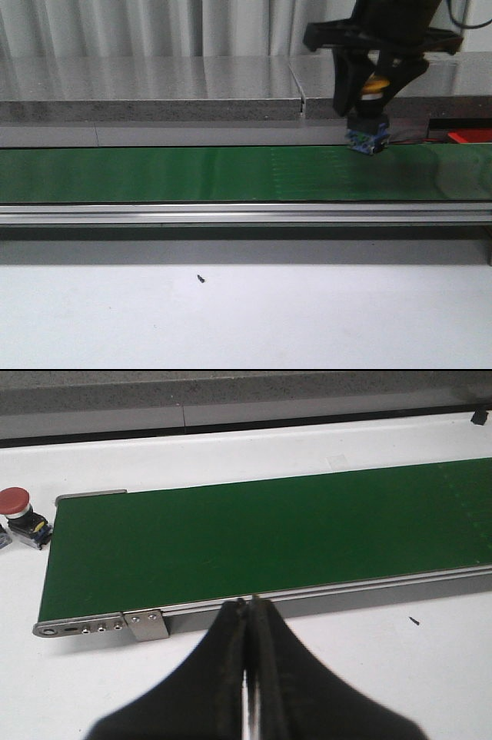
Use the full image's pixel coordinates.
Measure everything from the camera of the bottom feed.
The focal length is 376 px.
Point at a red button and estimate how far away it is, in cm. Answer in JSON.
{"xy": [16, 505], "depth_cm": 41.4}
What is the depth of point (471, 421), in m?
0.637
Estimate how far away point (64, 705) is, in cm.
36.7
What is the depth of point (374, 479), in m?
0.457
